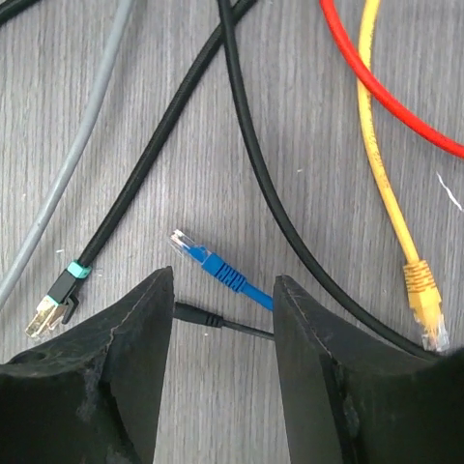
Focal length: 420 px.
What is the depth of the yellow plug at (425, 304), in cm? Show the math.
Real size ≈ 4.4 cm
Edge pixels: (415, 262), (437, 351)
Size in the image = √((437 - 415)² + (351 - 262)²) = 92 px
Depth = focal length · real size / size in the image = 420 · 4.4 / 92 = 20.1 cm
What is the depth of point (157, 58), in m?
0.207
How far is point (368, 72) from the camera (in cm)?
19.5
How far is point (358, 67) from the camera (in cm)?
19.5
